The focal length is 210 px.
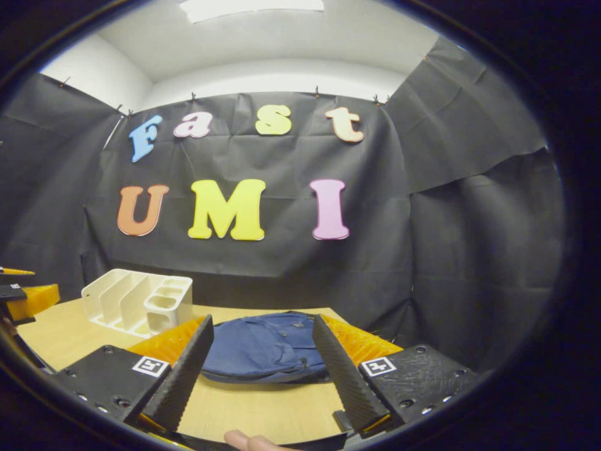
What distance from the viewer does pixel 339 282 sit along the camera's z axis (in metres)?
0.89

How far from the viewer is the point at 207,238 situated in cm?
84.5

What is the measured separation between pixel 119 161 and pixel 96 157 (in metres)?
0.27

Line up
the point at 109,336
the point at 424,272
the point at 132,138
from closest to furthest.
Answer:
1. the point at 109,336
2. the point at 424,272
3. the point at 132,138

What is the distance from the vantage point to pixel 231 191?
0.90m

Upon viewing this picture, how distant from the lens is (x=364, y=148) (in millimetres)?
975

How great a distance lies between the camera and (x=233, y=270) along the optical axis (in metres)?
0.82

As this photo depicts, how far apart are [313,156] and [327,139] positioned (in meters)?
0.15

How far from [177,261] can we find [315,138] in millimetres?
980

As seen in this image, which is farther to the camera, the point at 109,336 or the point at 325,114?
the point at 325,114

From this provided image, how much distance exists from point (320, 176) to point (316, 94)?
72.6 cm

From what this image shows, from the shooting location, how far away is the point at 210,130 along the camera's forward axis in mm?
973

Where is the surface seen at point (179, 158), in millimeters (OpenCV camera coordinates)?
(-626, -432, 921)

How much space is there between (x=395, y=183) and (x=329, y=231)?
449 millimetres

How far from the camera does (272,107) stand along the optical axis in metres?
1.05

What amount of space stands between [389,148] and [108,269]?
1.72 m

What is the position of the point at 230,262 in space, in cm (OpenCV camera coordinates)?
(-29.5, 17.5, 83.0)

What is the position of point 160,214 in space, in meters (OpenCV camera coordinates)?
(-0.675, -0.079, 0.841)

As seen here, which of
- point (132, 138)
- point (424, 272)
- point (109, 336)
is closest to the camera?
point (109, 336)

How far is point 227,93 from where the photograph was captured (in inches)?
42.28

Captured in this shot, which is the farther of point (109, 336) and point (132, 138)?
point (132, 138)

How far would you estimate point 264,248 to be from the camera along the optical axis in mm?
859

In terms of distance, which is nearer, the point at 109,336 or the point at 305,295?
the point at 109,336
